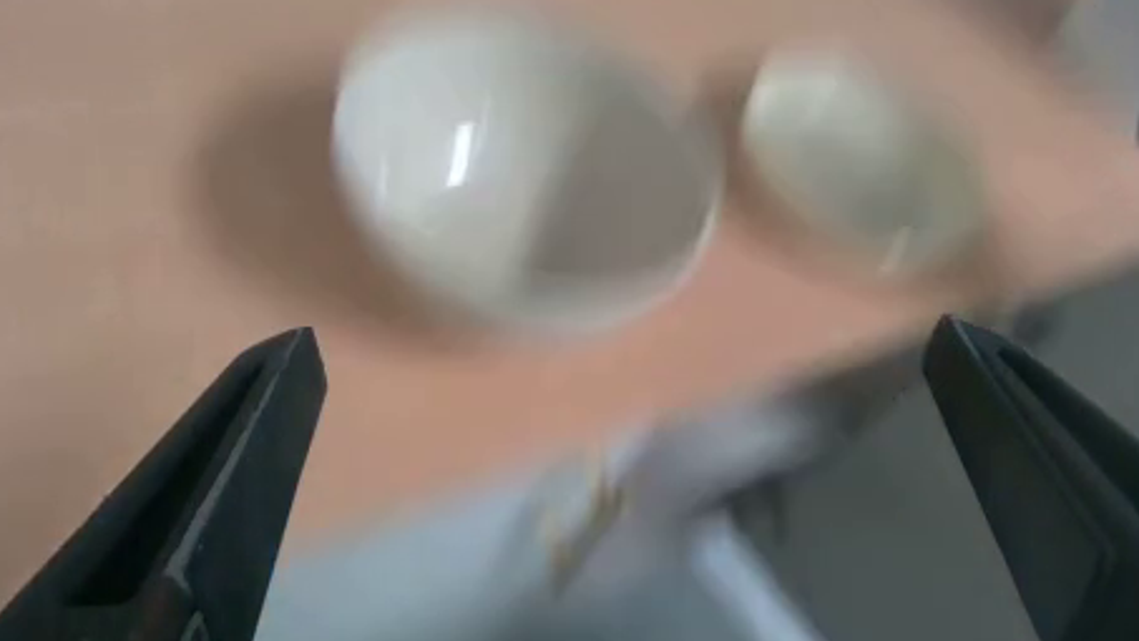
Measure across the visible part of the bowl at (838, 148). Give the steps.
Actual size ~ 13.7 cm
Opposite edges: (754, 76), (960, 254)
Apparent size = sqrt((960 - 754)**2 + (254 - 76)**2) = 272 px
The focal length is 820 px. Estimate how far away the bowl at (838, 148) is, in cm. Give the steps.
Distance from the camera = focal length * actual size / apparent size = 820 * 13.7 / 272 = 41.3 cm
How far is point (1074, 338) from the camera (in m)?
0.604
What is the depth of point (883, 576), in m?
0.863
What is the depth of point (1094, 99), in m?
0.550
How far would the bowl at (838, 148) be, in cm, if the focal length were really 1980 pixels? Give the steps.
Distance from the camera = focal length * actual size / apparent size = 1980 * 13.7 / 272 = 99.7 cm
